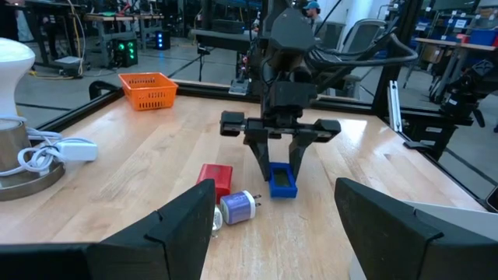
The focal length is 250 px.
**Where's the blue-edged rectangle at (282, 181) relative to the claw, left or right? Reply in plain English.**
Compared with the jaws, the blue-edged rectangle at (282, 181) is off to the right.

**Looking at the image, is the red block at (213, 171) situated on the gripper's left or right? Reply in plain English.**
The lateral correction needed for the red block at (213, 171) is to the left.

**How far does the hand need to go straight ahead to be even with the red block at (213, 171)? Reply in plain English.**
The fingertips would draw even with the red block at (213, 171) after a forward move of 0.216 m.

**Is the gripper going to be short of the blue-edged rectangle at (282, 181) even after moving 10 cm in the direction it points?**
Yes.

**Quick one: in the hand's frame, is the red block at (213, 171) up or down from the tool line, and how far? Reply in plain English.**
The TCP, moving up or down in the tool frame to center on the red block at (213, 171), needs to go 0.100 m down.

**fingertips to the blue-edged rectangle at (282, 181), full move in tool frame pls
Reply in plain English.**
The hand-frame displacement from the fingertips to the blue-edged rectangle at (282, 181) is 0.033 m right, 0.114 m down and 0.214 m forward.

